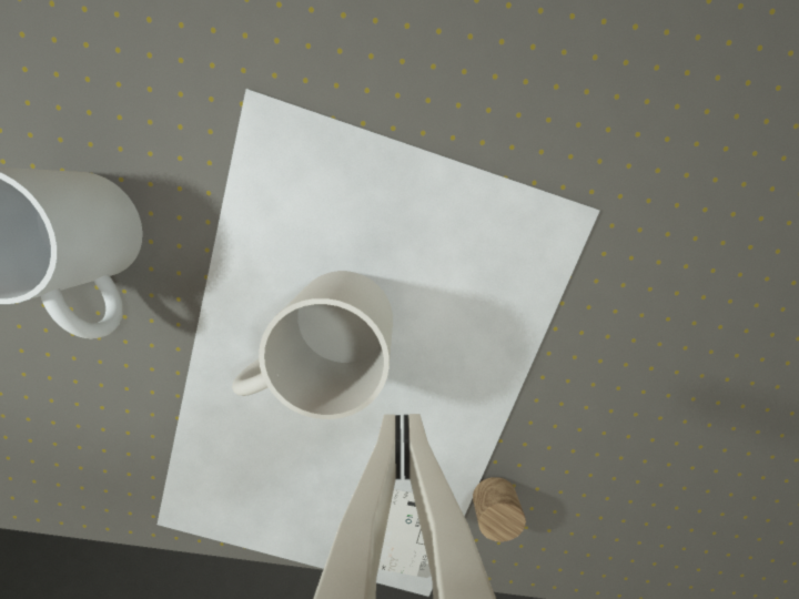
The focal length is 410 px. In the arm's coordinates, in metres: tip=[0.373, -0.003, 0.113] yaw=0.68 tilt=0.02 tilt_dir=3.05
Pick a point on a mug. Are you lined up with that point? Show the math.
Mug: at (325, 348)
Where the gripper would land: (403, 325)
Offset right in the picture ≈ -0.059 m
Offset up in the picture ≈ -0.016 m
Picture right, in the arm's axes = (cos(yaw), sin(yaw)) = (cos(0.68), sin(0.68)) = (0.778, 0.629)
Picture up, in the arm's axes = (-sin(yaw), cos(yaw)) = (-0.629, 0.778)
Move = offset right × picture right + offset up × picture up = -0.059 × (0.778, 0.629) + (-0.016) × (-0.629, 0.778) = (-0.036, -0.050) m
Target = tip + move = (0.373, -0.003) + (-0.036, -0.050) = (0.337, -0.053) m
Length of the move = √((-0.036)² + (-0.050)²) = 0.062 m
Lined up (within 0.02 m)? 0.062 ≥ 0.02, so no
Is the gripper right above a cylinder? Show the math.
Cylinder: at (498, 509)
Where the gripper would land: (403, 325)
Offset right in the picture ≈ 0.071 m
Offset up in the picture ≈ -0.140 m
Picture right, in the arm's axes = (cos(yaw), sin(yaw)) = (cos(0.68), sin(0.68)) = (0.778, 0.629)
Picture up, in the arm's axes = (-sin(yaw), cos(yaw)) = (-0.629, 0.778)
Move = offset right × picture right + offset up × picture up = 0.071 × (0.778, 0.629) + (-0.140) × (-0.629, 0.778) = (0.143, -0.064) m
Target = tip + move = (0.373, -0.003) + (0.143, -0.064) = (0.516, -0.067) m
Length of the move = √(0.143² + (-0.064)²) = 0.157 m
Lined up (within 0.02 m)? 0.157 ≥ 0.02, so no
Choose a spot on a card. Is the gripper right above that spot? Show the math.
Card: at (404, 538)
Where the gripper would land: (403, 325)
Offset right in the picture ≈ -0.002 m
Offset up in the picture ≈ -0.196 m
Picture right, in the arm's axes = (cos(yaw), sin(yaw)) = (cos(0.68), sin(0.68)) = (0.778, 0.629)
Picture up, in the arm's axes = (-sin(yaw), cos(yaw)) = (-0.629, 0.778)
Move = offset right × picture right + offset up × picture up = -0.002 × (0.778, 0.629) + (-0.196) × (-0.629, 0.778) = (0.122, -0.154) m
Target = tip + move = (0.373, -0.003) + (0.122, -0.154) = (0.495, -0.157) m
Length of the move = √(0.122² + (-0.154)²) = 0.196 m
Lined up (within 0.02 m)? 0.196 ≥ 0.02, so no
